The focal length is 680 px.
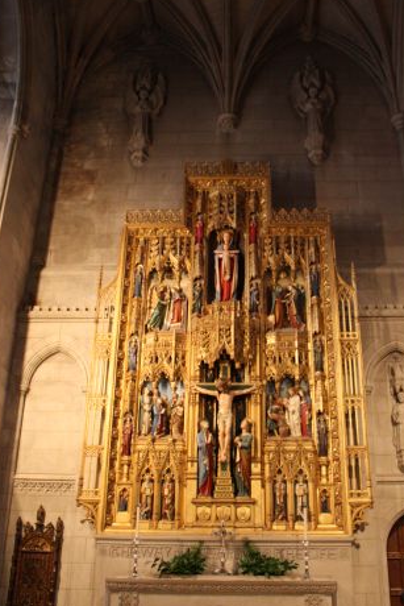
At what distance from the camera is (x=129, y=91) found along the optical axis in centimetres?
1629

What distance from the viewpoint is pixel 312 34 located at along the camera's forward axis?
16686mm

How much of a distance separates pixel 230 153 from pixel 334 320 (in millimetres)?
5297

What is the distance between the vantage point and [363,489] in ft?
35.0

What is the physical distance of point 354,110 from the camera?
15839 mm

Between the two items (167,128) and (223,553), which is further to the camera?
(167,128)

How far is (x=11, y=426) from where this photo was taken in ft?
40.8

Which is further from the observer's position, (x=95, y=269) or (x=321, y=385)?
(x=95, y=269)

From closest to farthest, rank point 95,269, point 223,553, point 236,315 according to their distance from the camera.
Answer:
1. point 223,553
2. point 236,315
3. point 95,269

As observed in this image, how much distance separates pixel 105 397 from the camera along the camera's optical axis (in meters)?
11.6

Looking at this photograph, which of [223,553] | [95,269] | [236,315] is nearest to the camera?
[223,553]

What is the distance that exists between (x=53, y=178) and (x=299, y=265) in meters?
6.09

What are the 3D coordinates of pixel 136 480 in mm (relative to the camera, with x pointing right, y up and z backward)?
(-1064, -2865, -11025)

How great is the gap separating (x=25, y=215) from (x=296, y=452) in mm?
7252

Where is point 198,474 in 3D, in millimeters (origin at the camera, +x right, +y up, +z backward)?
(-64, -2814, -11129)

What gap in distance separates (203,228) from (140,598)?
688 centimetres

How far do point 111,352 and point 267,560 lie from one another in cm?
450

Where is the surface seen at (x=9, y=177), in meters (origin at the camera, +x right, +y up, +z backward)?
(-3.63, 2.38, -13.05)

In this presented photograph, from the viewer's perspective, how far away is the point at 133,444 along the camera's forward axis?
1132 cm

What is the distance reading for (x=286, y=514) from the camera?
10812mm

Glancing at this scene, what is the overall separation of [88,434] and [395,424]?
5.39 m

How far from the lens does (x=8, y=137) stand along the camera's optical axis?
1333 centimetres

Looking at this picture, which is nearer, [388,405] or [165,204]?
[388,405]
